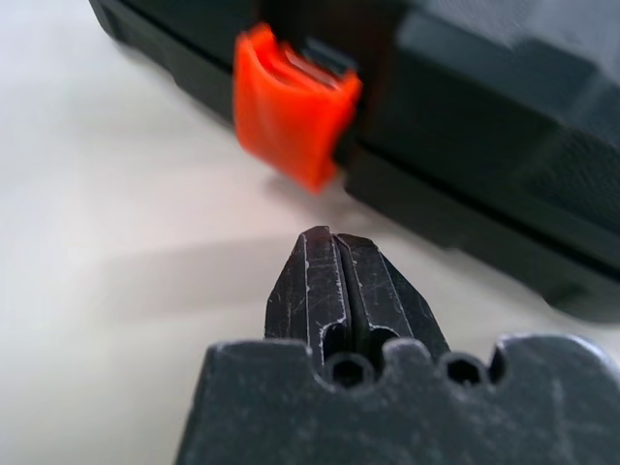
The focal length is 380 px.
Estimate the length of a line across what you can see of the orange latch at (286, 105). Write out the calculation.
Actual span ≈ 2.8 cm
Edges: (258, 158), (309, 63)
Apparent span = √((309 - 258)² + (158 - 63)²) = 108 px
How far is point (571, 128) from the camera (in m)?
0.073
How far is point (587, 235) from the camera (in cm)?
8.6
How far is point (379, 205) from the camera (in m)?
0.114
